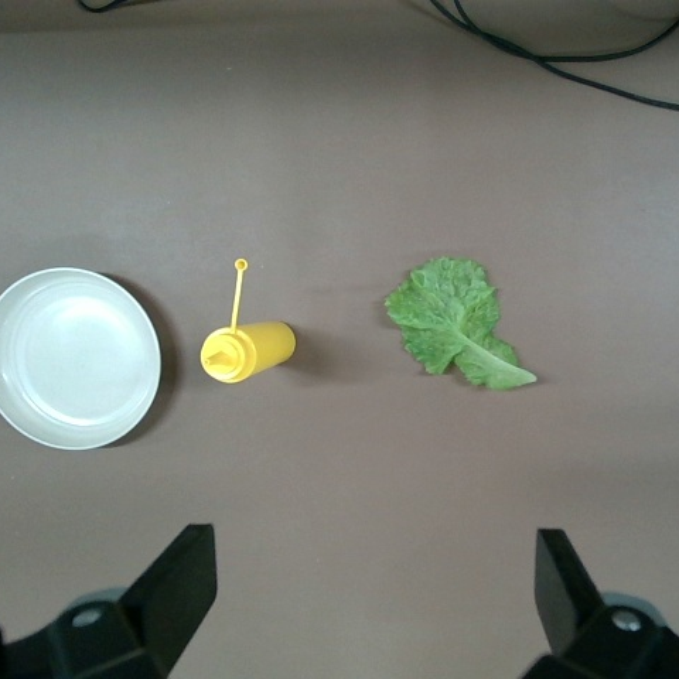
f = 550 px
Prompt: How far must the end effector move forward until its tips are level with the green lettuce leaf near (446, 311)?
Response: 42.0 centimetres

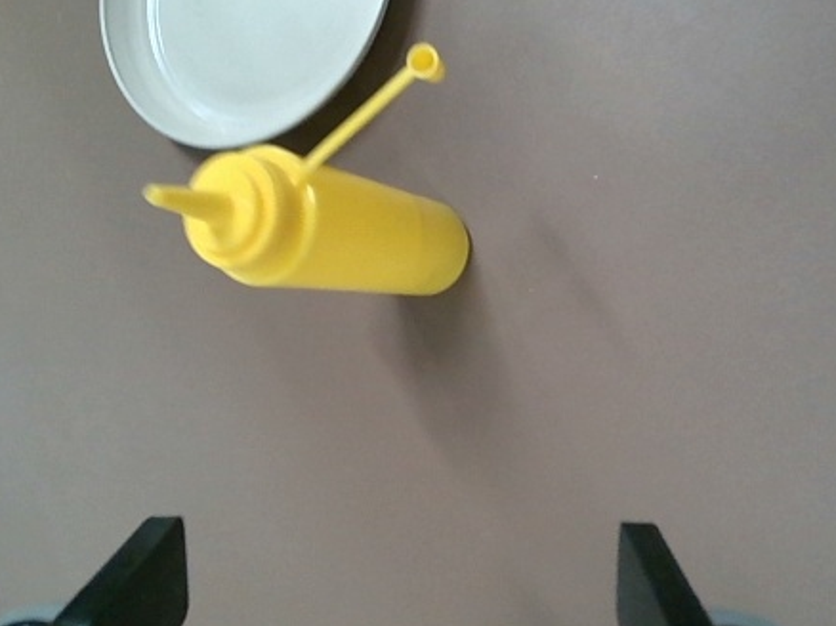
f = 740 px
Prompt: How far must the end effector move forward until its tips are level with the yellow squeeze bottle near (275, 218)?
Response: 7.5 centimetres

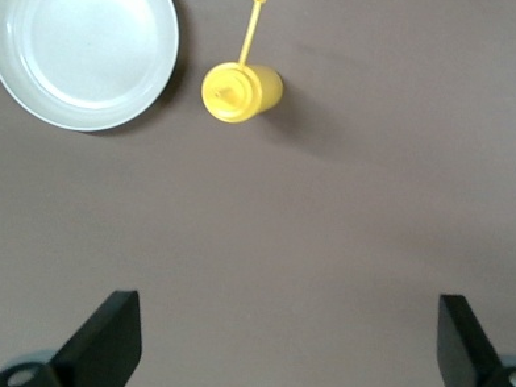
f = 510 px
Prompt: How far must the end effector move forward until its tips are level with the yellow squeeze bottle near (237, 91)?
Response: 23.9 centimetres

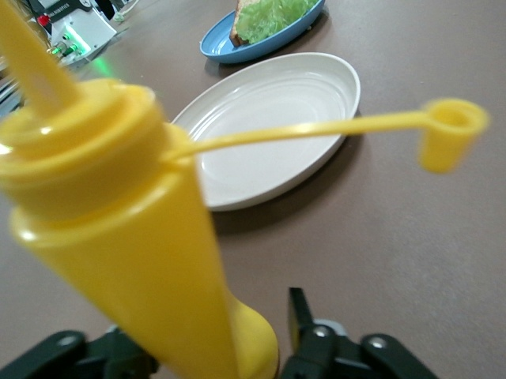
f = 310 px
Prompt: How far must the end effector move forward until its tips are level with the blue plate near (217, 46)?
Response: 35.3 centimetres

